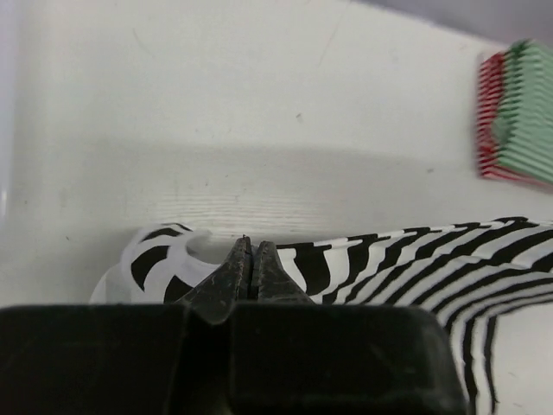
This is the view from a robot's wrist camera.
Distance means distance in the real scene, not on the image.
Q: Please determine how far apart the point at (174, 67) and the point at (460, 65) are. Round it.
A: 42 centimeters
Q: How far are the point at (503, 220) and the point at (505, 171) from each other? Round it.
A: 8 centimeters
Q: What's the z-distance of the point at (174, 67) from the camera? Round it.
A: 37 centimeters
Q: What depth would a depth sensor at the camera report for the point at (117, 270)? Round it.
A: 33 centimeters
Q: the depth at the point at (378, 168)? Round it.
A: 44 centimeters
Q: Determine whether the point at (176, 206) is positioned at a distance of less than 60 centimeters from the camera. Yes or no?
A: Yes
